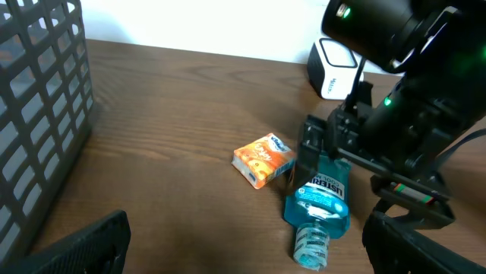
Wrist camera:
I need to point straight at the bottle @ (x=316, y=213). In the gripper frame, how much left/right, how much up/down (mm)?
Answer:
Right: 75 millimeters, down: 112 millimeters.
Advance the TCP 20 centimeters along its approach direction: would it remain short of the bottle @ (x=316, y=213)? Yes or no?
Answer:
No.
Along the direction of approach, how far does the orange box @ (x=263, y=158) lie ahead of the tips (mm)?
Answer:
200 millimeters.
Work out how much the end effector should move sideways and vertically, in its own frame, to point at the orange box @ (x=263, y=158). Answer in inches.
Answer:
Right: 0.9 inches, down: 3.5 inches.
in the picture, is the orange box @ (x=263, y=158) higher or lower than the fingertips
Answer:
Higher.
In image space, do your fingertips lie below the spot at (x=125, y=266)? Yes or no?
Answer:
No.
